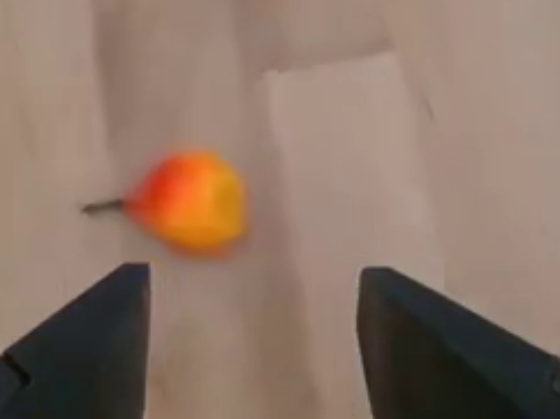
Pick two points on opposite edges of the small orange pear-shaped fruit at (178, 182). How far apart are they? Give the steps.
Real size ≈ 2.5 cm
Edges: (157, 237), (192, 151)
Size in pixels = √((192 − 157)² + (237 − 151)²) = 93 px
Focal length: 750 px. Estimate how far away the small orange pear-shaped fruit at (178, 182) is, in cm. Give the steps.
Depth = focal length × real size / size in pixels = 750 × 2.5 / 93 = 20.2 cm
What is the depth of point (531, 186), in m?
0.220
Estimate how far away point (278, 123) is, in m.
0.233
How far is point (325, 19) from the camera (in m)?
0.240
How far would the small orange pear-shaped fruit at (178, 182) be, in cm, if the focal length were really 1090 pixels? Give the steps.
Depth = focal length × real size / size in pixels = 1090 × 2.5 / 93 = 29.3 cm
